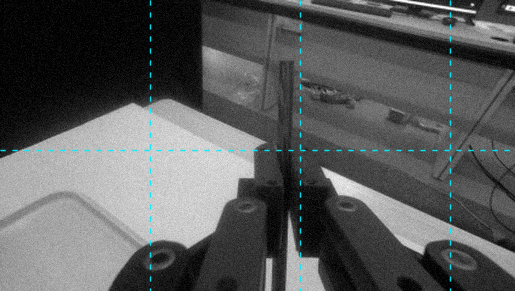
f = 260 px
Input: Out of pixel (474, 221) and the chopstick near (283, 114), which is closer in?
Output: chopstick near (283, 114)
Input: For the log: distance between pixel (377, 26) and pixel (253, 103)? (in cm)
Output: 102.9
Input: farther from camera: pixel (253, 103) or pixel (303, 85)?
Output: pixel (303, 85)
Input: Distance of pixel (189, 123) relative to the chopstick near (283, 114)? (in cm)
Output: 56.2
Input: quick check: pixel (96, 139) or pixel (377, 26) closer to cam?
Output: pixel (96, 139)
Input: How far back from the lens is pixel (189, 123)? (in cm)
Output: 63.2
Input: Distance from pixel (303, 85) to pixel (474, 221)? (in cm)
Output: 158.2
